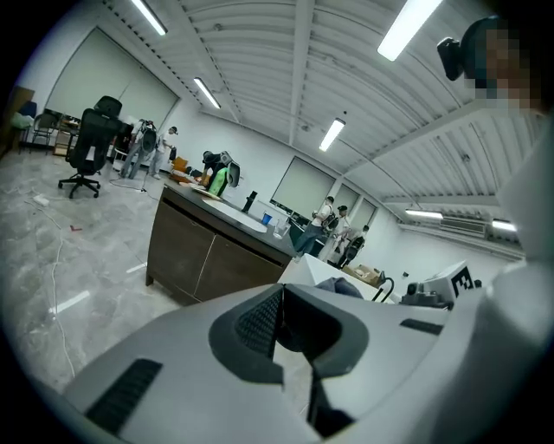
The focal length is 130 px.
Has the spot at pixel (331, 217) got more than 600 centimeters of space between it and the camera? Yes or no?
no

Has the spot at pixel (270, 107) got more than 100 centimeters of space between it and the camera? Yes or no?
yes

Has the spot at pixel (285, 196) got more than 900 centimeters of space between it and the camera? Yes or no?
no

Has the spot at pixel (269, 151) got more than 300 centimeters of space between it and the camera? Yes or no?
yes

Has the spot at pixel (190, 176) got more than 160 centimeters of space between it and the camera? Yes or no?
yes

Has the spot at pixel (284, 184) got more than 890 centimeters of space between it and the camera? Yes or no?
no

